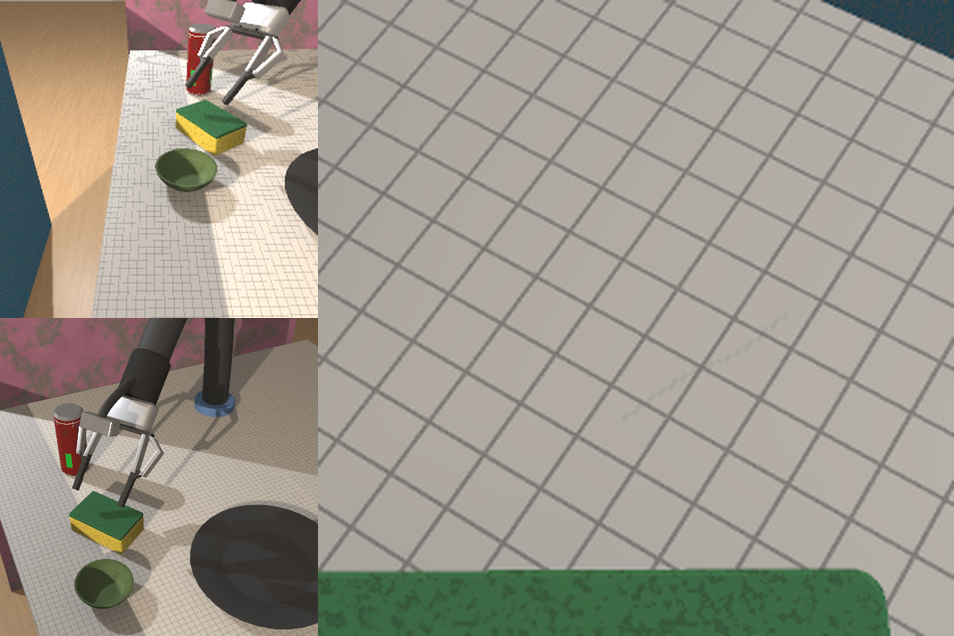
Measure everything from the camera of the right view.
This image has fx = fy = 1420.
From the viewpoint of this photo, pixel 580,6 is 0.239 m away.
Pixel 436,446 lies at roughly 0.200 m from the camera.
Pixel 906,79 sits 0.235 m from the camera.
